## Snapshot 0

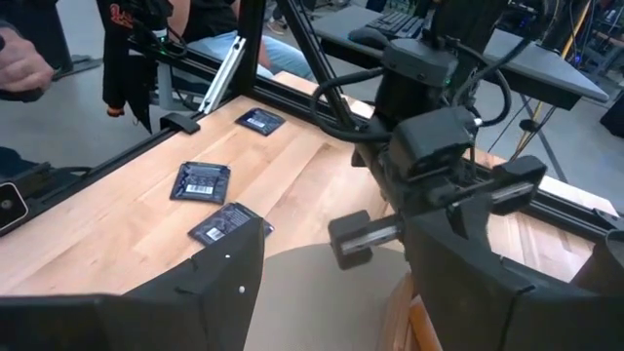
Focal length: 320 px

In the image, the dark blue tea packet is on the left.
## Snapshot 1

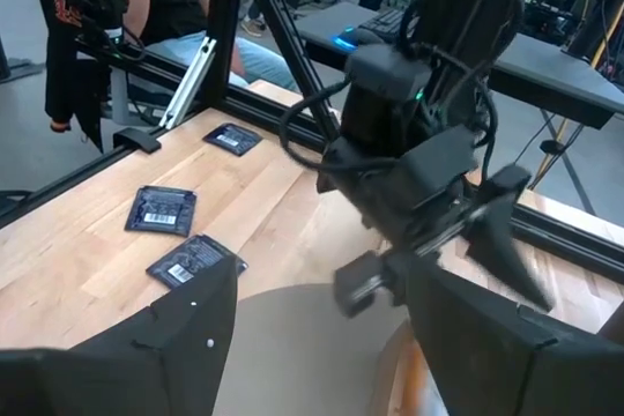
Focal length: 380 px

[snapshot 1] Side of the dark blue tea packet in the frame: left.
